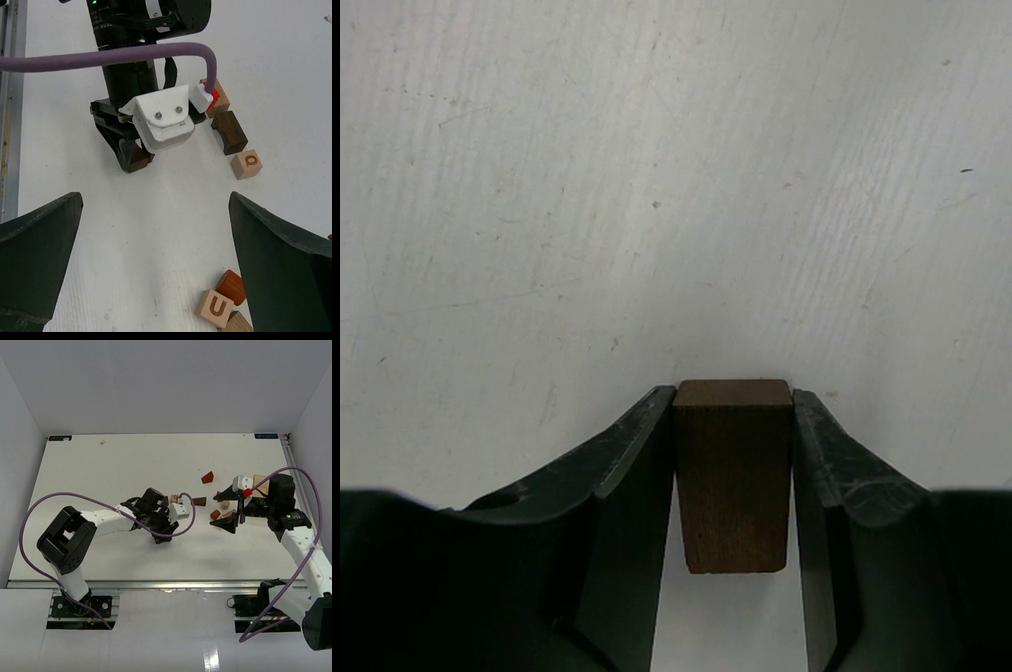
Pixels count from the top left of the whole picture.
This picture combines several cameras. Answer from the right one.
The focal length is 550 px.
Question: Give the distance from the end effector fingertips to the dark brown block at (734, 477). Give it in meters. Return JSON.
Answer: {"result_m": 0.021}

